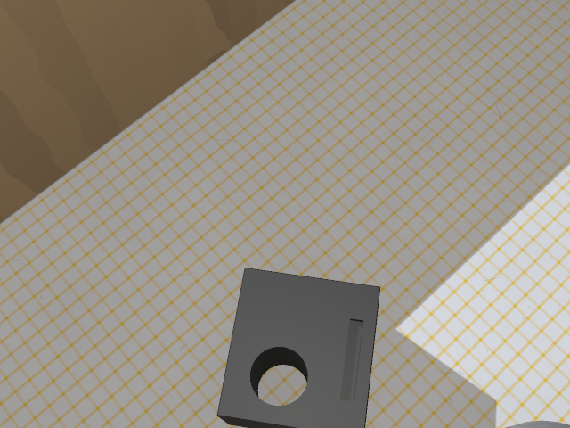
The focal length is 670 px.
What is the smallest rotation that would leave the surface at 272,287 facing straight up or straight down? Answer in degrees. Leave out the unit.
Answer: 0
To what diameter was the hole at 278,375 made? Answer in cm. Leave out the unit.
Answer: 2.7
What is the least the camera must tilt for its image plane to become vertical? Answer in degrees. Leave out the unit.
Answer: 68
